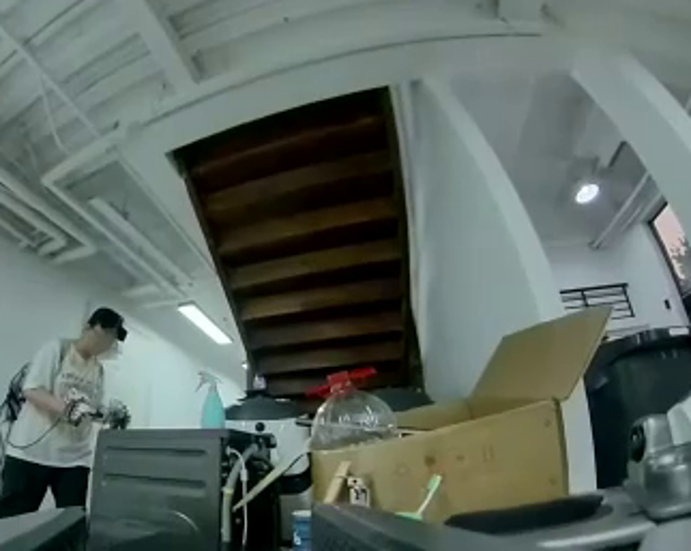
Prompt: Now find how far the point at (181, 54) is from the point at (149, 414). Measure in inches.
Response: 126.1 in.

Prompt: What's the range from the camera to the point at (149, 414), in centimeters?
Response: 273.8 cm.

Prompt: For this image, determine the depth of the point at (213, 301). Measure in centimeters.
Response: 346.5 cm.

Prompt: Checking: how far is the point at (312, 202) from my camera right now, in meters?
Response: 2.125 m.

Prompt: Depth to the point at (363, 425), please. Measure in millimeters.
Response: 829 mm.

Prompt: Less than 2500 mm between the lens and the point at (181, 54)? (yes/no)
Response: Yes.

